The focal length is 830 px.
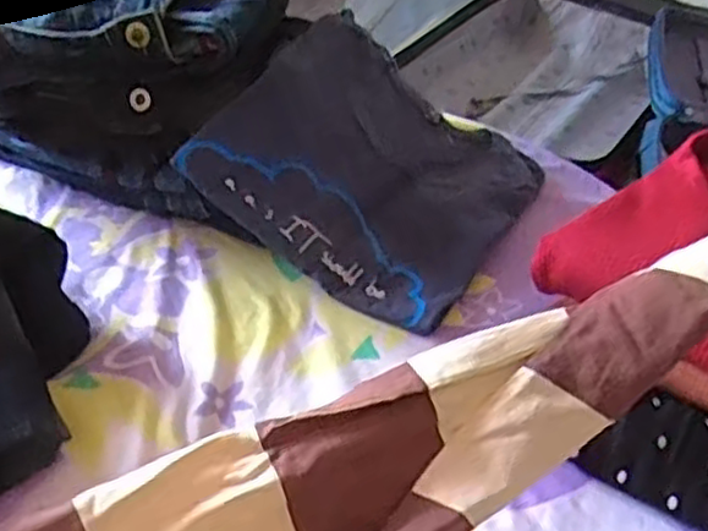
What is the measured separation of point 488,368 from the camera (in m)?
0.478

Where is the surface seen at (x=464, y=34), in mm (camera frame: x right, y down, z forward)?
(244, -511, 1848)

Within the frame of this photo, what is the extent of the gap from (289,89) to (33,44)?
203mm

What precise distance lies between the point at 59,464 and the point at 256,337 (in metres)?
0.164

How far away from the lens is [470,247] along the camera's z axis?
69.3cm

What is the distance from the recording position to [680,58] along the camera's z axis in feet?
5.207

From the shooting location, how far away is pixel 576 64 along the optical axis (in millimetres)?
1892

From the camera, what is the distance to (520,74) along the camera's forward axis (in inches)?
75.04

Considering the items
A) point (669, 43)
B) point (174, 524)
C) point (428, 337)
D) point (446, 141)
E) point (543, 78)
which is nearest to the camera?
point (174, 524)

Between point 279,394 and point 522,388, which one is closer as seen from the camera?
point 522,388

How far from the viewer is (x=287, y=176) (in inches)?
26.39

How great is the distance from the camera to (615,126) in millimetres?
1683

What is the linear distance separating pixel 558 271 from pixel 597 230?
4.1 cm

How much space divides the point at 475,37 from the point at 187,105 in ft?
4.333

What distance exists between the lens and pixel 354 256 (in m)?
0.659

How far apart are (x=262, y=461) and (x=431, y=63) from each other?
1.503 metres

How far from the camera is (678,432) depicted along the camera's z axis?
0.528 m

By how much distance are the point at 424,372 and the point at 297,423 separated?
79 mm

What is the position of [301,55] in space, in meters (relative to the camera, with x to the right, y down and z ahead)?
(-0.045, -0.181, 0.718)

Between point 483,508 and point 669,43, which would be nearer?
point 483,508

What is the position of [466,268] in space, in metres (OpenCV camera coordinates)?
(0.092, 0.003, 0.678)

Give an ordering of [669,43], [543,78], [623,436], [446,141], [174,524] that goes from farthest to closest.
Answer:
[543,78], [669,43], [446,141], [623,436], [174,524]

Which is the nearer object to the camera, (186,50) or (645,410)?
(645,410)
